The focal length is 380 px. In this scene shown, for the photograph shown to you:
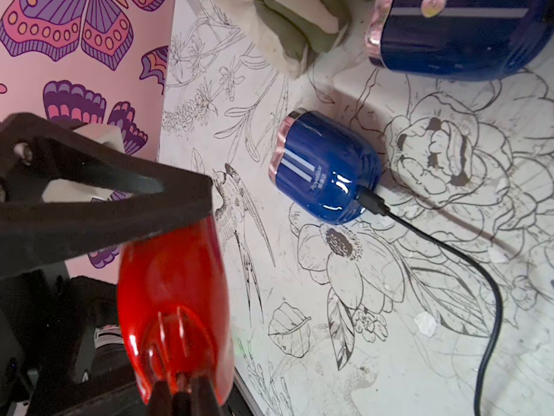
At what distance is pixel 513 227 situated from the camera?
0.657 feet

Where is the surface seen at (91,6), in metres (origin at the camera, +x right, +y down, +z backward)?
(-0.249, -0.256, -0.456)

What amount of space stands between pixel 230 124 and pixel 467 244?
22.4 cm

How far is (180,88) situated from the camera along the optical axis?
0.45 metres

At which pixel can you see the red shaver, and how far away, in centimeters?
(172, 289), 10.1 centimeters

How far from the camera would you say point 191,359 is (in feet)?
0.32

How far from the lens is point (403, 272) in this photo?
0.24m

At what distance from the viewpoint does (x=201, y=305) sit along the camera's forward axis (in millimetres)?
102

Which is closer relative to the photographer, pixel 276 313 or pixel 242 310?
pixel 276 313

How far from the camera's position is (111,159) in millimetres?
121

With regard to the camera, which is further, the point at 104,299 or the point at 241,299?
the point at 241,299

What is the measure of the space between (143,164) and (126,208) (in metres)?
0.03

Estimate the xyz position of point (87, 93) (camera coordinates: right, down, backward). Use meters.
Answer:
(-0.280, -0.158, -0.504)

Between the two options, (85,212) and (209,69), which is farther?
(209,69)

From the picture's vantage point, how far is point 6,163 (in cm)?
9.9

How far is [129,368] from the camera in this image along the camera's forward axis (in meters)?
0.13

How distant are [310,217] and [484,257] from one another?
112 mm

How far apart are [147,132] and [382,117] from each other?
0.45 m
